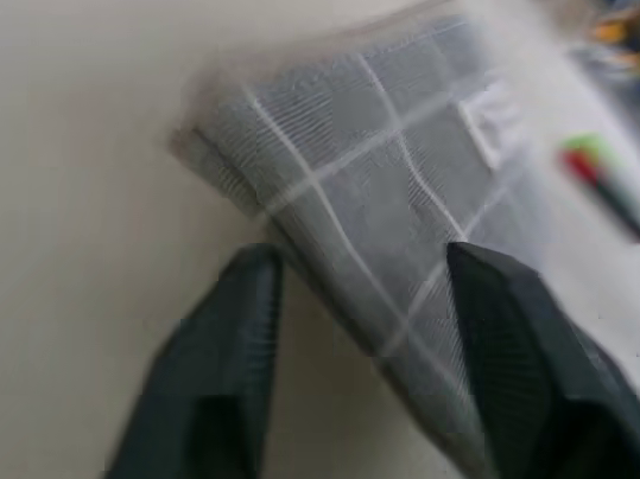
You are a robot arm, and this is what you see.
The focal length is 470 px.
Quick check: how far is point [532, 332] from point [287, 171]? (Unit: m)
0.057

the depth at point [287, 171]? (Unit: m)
0.099

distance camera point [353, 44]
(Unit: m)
0.145

